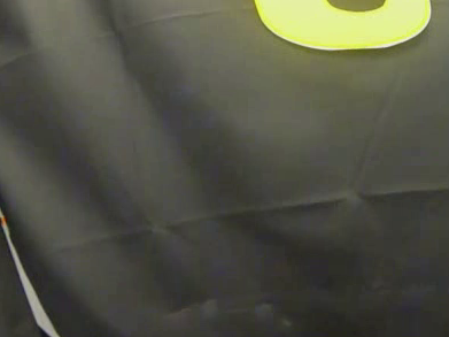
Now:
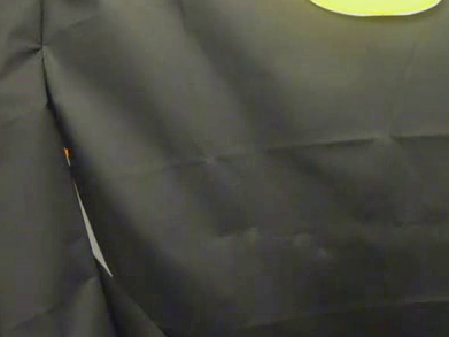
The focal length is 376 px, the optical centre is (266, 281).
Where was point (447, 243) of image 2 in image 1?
[419, 306]
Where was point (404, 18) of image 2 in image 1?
[381, 52]
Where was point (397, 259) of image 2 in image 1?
[366, 324]
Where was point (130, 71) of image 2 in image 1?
[66, 124]
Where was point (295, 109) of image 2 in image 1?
[253, 166]
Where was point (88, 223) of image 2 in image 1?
[34, 297]
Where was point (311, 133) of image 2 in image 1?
[271, 194]
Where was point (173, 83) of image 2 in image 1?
[114, 137]
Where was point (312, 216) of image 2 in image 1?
[273, 284]
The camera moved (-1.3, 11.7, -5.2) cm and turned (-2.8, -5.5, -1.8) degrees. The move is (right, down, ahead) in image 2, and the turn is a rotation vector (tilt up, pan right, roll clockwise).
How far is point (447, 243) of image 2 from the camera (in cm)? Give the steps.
Match in image 1: (419, 306)
Lens distortion: too large to triangulate
Depth by eye ≈ 67.9 cm
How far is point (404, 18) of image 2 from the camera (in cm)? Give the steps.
Match in image 1: (381, 52)
Lens distortion: too large to triangulate
Depth by eye ≈ 48.3 cm
